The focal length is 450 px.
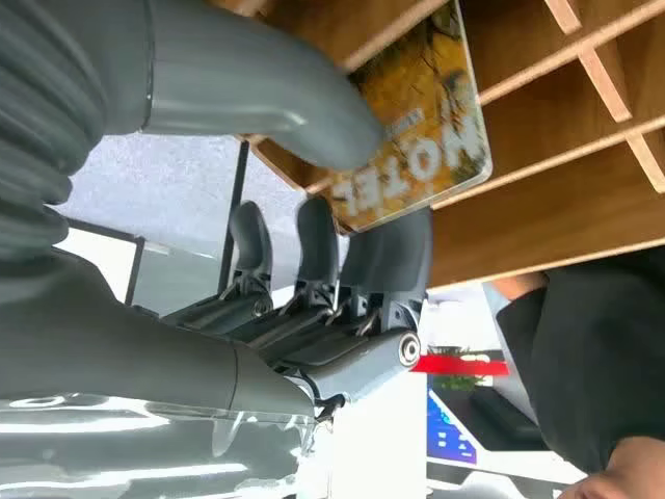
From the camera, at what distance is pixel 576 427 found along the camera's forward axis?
581 mm

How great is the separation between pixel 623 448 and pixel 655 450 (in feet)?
0.110

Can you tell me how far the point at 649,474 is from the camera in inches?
18.14

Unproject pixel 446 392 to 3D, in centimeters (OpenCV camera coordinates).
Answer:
(25.4, 31.7, 96.8)

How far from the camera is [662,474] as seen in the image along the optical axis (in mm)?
457

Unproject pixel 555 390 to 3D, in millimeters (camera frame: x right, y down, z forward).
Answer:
(327, 207, 623)

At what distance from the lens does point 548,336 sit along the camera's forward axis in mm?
653

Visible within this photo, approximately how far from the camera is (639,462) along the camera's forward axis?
1.558ft

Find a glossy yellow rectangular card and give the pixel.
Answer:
(417, 126)

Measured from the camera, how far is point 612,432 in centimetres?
52.9

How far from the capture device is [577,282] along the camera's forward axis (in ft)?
2.074

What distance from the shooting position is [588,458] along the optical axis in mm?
564
